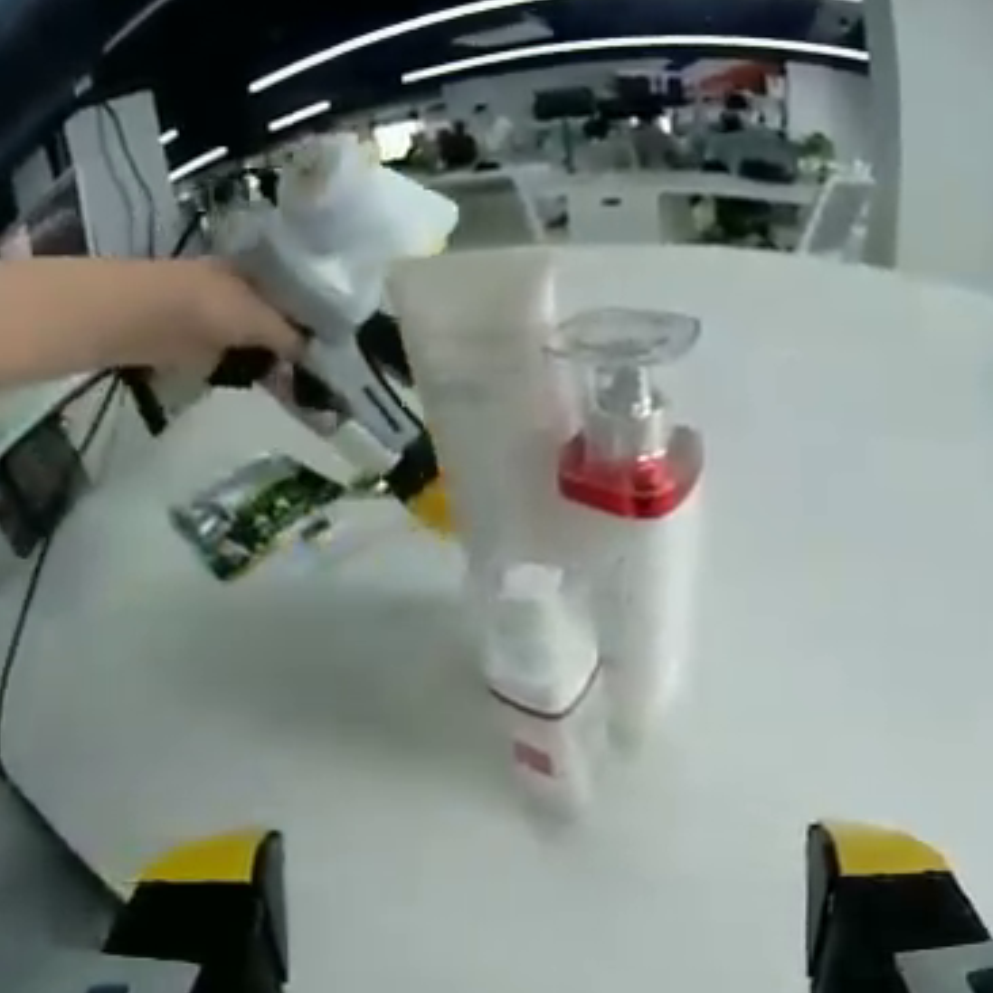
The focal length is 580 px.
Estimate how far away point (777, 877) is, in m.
0.18
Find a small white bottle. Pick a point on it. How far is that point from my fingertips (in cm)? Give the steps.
Where the fingertips would meet: at (592, 817), depth ≈ 12.8 cm
Small white bottle: at (538, 655), depth ≈ 15.0 cm
Ahead = object depth - fingertip depth = 15.0 - 12.8 = 2.2 cm
Right of the fingertips ≈ -1.3 cm
Down from the fingertips ≈ -3.7 cm
Distance = √(ahead² + right² + down²) = √(2.2² + (-1.3)² + (-3.7)²) = 4.5 cm
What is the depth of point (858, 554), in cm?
30.1
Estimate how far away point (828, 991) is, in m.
0.07
